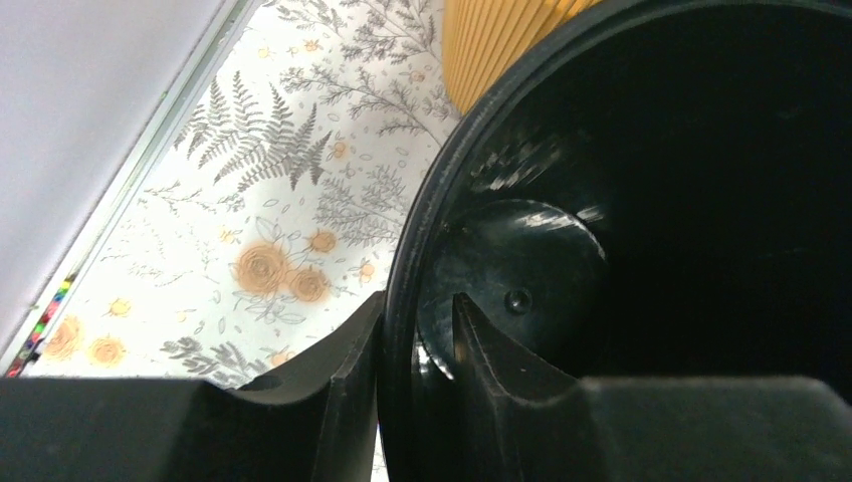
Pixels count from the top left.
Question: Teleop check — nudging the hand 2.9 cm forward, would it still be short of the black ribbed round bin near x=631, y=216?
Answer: yes

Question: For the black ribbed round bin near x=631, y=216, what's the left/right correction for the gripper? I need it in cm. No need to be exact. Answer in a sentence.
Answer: Measured left/right from the fingertips, the black ribbed round bin near x=631, y=216 sits 10 cm right.

